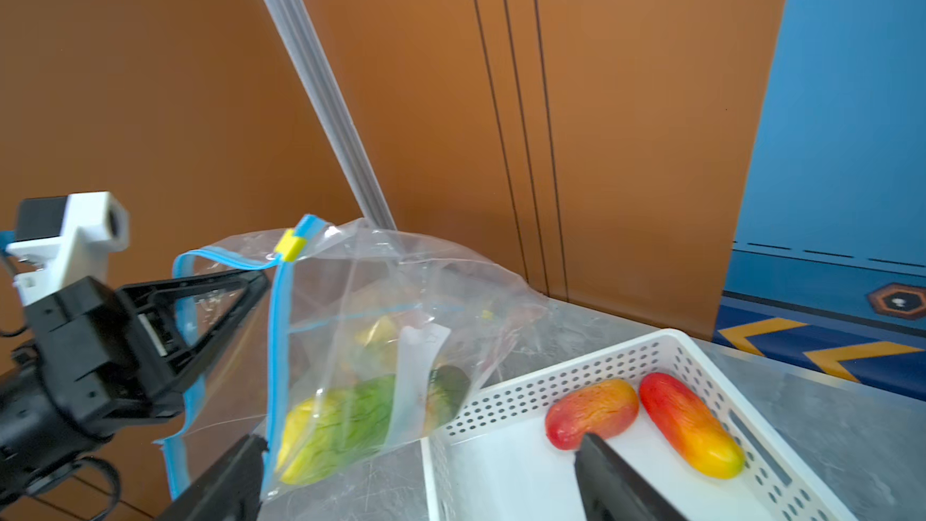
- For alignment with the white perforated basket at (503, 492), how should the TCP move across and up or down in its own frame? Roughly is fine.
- right 10 cm / down 36 cm
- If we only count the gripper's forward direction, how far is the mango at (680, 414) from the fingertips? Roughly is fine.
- 22 cm
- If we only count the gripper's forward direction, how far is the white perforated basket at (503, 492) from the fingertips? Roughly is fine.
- 21 cm
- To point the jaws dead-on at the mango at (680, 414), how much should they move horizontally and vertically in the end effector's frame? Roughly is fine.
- right 29 cm / down 25 cm
